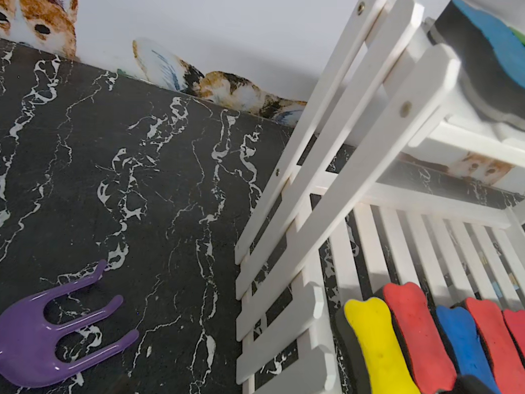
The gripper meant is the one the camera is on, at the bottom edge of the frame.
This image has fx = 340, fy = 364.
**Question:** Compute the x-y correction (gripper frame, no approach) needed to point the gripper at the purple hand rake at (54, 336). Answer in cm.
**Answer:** left 19.3; down 12.3

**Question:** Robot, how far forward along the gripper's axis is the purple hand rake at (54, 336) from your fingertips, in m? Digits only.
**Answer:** 0.134

